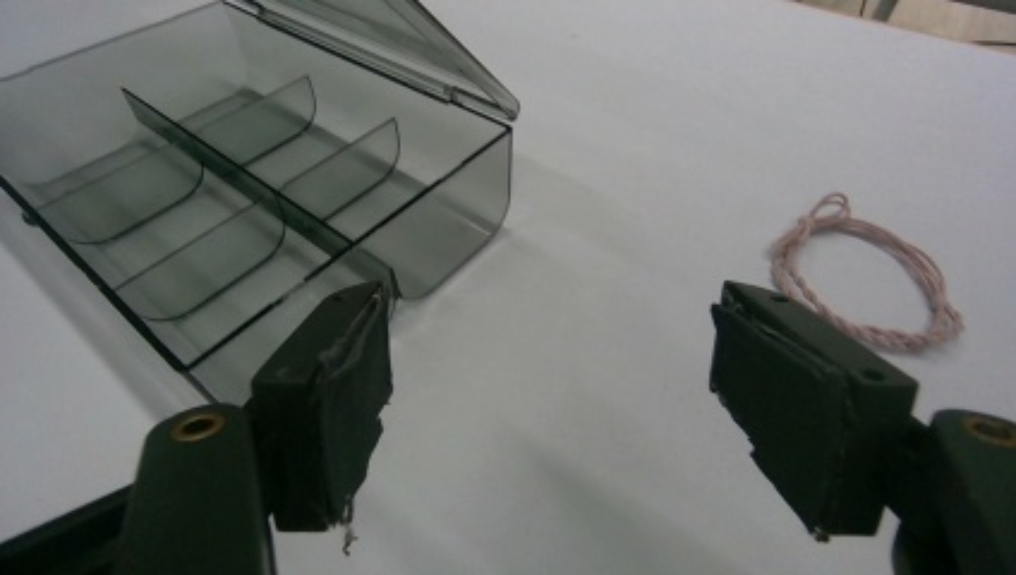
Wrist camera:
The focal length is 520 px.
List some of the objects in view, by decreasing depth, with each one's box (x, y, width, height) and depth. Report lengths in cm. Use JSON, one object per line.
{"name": "pink string loop", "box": [772, 192, 191, 160], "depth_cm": 21.4}
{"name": "clear plastic compartment box", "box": [0, 0, 518, 402], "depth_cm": 21.4}

